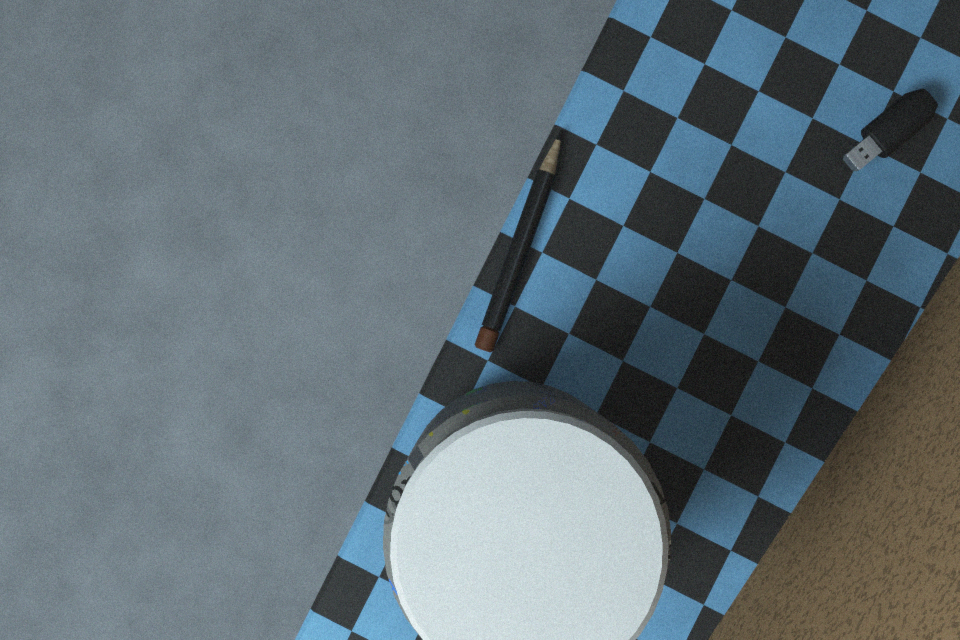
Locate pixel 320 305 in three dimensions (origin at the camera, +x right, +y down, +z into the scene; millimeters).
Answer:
(-155, -14, 1219)

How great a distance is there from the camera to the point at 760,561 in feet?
1.633

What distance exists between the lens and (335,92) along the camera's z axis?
4.004ft

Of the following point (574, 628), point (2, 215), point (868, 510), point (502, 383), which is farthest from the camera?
point (2, 215)

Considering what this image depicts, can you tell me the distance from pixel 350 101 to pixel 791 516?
0.819 meters

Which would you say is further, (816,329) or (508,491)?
(816,329)

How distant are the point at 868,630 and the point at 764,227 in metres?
0.184

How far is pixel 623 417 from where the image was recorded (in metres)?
0.499

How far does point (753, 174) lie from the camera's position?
0.500 m

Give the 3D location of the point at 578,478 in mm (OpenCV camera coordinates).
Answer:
(29, 46, 366)

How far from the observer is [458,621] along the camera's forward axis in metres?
0.366

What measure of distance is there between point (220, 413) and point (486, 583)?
2.917 ft

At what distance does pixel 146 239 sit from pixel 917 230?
0.876 m

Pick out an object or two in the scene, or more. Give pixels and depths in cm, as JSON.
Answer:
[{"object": "pen", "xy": [518, 250], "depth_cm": 49.2}]

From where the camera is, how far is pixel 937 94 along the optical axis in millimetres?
500

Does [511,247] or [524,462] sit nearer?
[524,462]

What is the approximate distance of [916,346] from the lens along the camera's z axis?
1.579ft

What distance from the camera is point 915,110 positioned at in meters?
0.489
